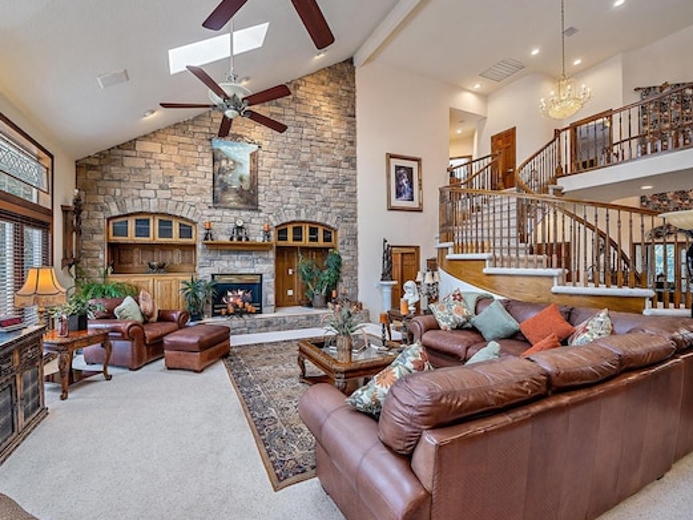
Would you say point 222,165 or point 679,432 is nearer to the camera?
point 679,432

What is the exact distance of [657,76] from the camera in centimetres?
754

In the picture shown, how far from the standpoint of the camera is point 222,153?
6.42 metres

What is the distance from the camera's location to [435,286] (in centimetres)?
565

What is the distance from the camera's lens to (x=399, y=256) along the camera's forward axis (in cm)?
786

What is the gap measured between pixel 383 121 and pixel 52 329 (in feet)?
23.4

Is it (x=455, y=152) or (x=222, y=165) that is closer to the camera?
(x=222, y=165)

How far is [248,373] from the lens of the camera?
3.85 meters

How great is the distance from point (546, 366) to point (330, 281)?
18.7ft

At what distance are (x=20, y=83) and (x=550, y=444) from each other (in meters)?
5.08

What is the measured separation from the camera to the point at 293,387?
3.43 meters

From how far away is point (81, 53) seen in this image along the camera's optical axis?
10.3ft

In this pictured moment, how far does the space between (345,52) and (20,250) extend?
663cm

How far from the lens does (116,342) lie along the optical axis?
3787 mm

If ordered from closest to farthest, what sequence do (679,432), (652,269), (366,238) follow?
(679,432)
(652,269)
(366,238)

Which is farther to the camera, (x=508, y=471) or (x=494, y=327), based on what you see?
(x=494, y=327)

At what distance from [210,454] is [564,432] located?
6.76 ft

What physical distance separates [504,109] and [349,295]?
20.8ft

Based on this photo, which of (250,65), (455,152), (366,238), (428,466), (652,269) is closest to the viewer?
(428,466)

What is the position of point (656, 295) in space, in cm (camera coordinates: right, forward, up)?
(336, 404, -40)

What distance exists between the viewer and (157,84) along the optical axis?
432cm

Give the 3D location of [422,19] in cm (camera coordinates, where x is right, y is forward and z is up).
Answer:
(133, 637, 434)

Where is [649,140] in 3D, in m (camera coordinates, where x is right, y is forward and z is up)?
(4.65, 5.74, 1.85)
